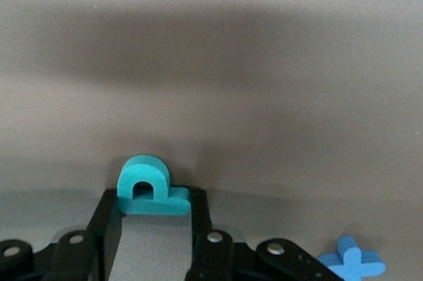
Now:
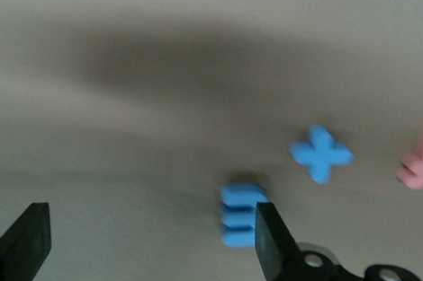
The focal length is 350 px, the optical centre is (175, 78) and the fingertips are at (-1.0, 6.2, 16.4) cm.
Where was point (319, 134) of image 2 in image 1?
[347, 248]
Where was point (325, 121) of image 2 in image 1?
[353, 231]
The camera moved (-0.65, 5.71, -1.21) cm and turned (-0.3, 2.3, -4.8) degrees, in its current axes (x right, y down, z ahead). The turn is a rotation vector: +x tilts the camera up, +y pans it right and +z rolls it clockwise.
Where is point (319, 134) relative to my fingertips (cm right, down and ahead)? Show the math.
Match in image 1: (347, 248)
Lens distortion: small
Corrected for the turn = (347, 248) rotated by (0.3, -2.3, 4.8) degrees = (315, 256)
Disparity in y = 256 - 134 = 122 px
Pixels from centre = 256 - 78 = 178 px
Depth = (focal length * move down - pixels from centre * move ahead) / disparity = (350 * 5.71 - 178 * (-1.21)) / 122 = (1998.5 - (-215.38)) / 122 = 2213.88 / 122 = 18.1 cm
Right of the camera = (x - centre x) * depth / focal length = (319 - 175) * 18.1 / 350 = 7.4 cm
Down from the camera = (y - centre y) * depth / focal length = (134 - 78) * 18.1 / 350 = 2.9 cm
Offset = (right, down, depth) - fingertips = (7.4, 2.9, 18.1) - (-1.0, 6.2, 16.4) = (8.4, -3.3, 1.7) cm
Would closing now pinch that exact spot? no
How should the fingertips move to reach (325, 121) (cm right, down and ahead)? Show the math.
Match in image 1: (353, 231)
Lens distortion: small
Corrected for the turn = (353, 231) rotated by (0.3, -2.3, 4.8) degrees = (322, 239)
Disparity in y = 239 - 121 = 118 px
Pixels from centre = 239 - 78 = 161 px
Depth = (focal length * move down - pixels from centre * move ahead) / disparity = (350 * 5.71 - 161 * (-1.21)) / 118 = (1998.5 - (-194.81)) / 118 = 2193.31 / 118 = 18.6 cm
Right of the camera = (x - centre x) * depth / focal length = (325 - 175) * 18.6 / 350 = 8.0 cm
Down from the camera = (y - centre y) * depth / focal length = (121 - 78) * 18.6 / 350 = 2.3 cm
Offset = (right, down, depth) - fingertips = (8.0, 2.3, 18.6) - (-1.0, 6.2, 16.4) = (9.0, -3.9, 2.2) cm
Would closing now pinch that exact spot? no
